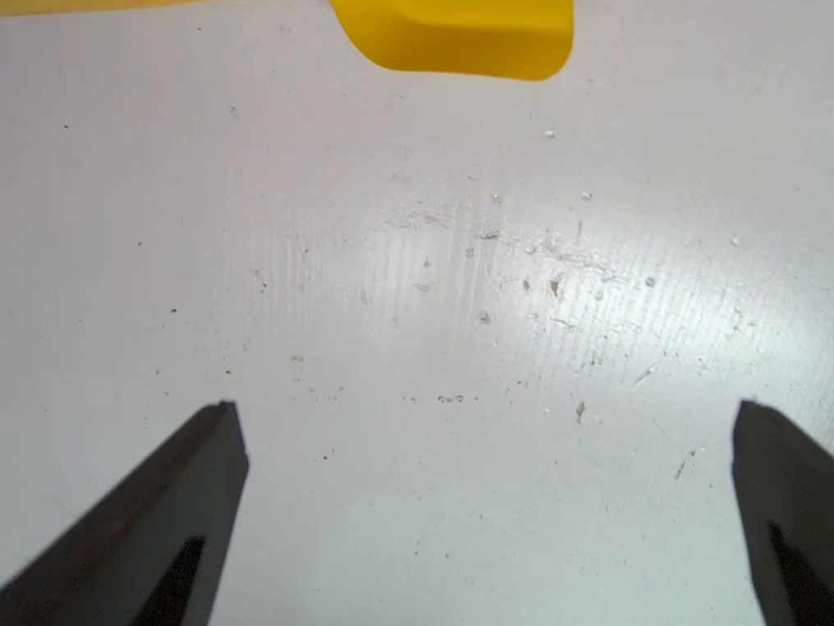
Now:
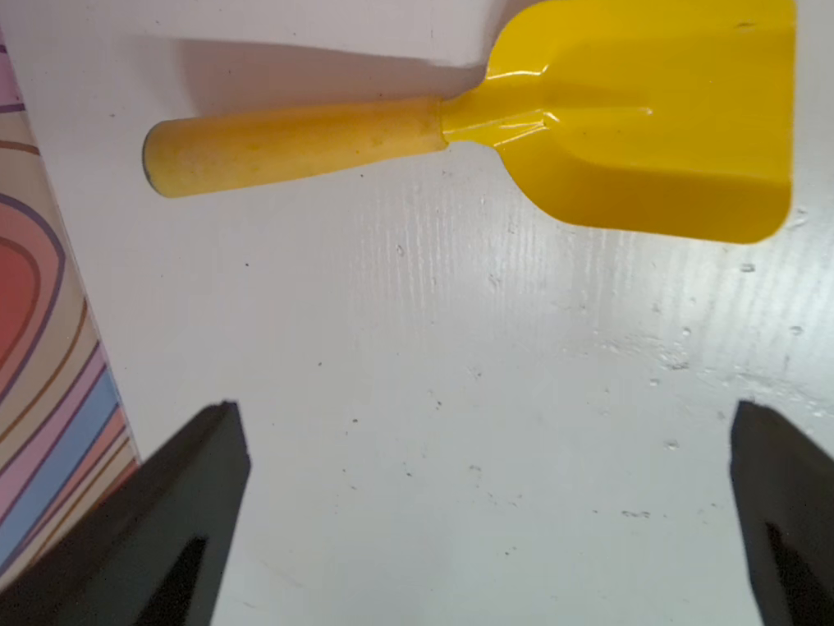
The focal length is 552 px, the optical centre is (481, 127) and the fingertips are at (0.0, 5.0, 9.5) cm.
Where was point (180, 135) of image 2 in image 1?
out of view
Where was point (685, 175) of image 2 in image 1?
[493, 29]
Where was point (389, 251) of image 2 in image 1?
[221, 112]
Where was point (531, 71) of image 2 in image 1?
out of view
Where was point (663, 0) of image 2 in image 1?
out of view
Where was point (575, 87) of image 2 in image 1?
out of view
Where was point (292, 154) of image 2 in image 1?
out of view
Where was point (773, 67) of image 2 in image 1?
out of view
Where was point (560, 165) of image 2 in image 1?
[389, 21]
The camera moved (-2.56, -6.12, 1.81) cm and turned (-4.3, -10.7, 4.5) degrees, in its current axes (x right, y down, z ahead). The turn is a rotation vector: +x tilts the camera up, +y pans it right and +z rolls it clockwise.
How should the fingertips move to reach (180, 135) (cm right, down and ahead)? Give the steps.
Same point in image 1: out of view, so can't triangulate
Depth by eye ≈ 18.2 cm
Right of the camera = (x - centre x) × depth / focal length = (180 - 481) × 18.2 / 552 = -9.9 cm
Down from the camera = (y - centre y) × depth / focal length = (135 - 127) × 18.2 / 552 = 0.3 cm
From the fingertips = (right, down, depth) - fingertips = (-9.9, 0.3, 18.2) - (0.0, 5.0, 9.5) = (-9.9, -4.7, 8.7) cm
Between the fingers? no
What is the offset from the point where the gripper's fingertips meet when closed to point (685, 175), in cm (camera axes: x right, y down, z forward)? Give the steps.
Same point in image 1: (493, 29)
Lens distortion: small
Corrected for the turn = (493, 29) rotated by (4.3, 10.7, -4.5) degrees = (589, -22)
Parallax in y = -22 - 175 = -197 px
Pixels from centre = -22 - 127 = -149 px
Depth = (focal length × move down - pixels from centre × move ahead) / parallax = (552 × (-6.12) - (-149) × 1.81) / (-197) = (-3378.24 - (-269.69)) / (-197) = -3108.55 / (-197) = 15.8 cm
Right of the camera = (x - centre x) × depth / focal length = (685 - 481) × 15.8 / 552 = 5.8 cm
Down from the camera = (y - centre y) × depth / focal length = (175 - 127) × 15.8 / 552 = 1.4 cm
From the fingertips = (right, down, depth) - fingertips = (5.8, 1.4, 15.8) - (0.0, 5.0, 9.5) = (5.8, -3.6, 6.3) cm
Between the fingers? no
